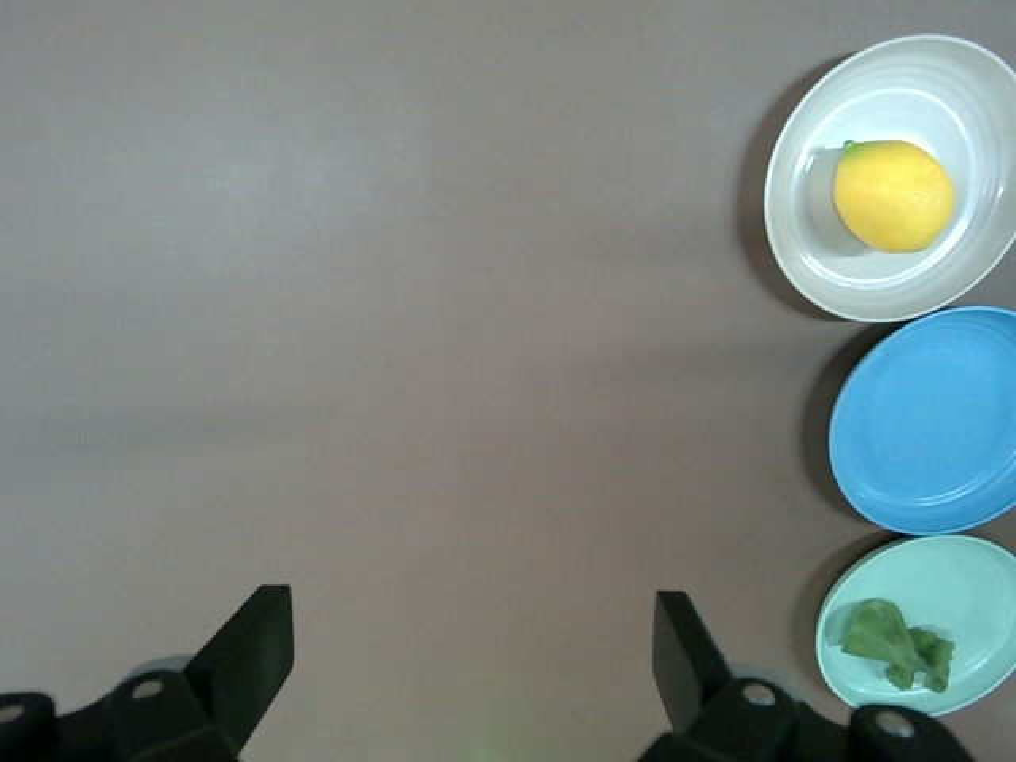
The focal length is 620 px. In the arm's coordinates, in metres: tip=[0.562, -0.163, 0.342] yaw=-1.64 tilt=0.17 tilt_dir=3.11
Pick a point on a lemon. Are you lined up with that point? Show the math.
Lemon: at (894, 194)
Spot straight below the gripper: (496, 355)
Offset right in the image ≈ 0.271 m
Offset up in the image ≈ 0.117 m
Image right, in the arm's axes = (cos(yaw), sin(yaw)) = (cos(-1.64), sin(-1.64)) = (-0.069, -0.998)
Image up, in the arm's axes = (-sin(yaw), cos(yaw)) = (0.998, -0.069)
Move = offset right * image right + offset up * image up = 0.271 * (-0.069, -0.998) + 0.117 * (0.998, -0.069) = (0.098, -0.279) m
Goal = tip + move = (0.562, -0.163) + (0.098, -0.279) = (0.660, -0.442) m
Length of the move = sqrt(0.098^2 + (-0.279)^2) = 0.296 m
Lined up (within 0.02 m)? 0.296 >= 0.02, so no
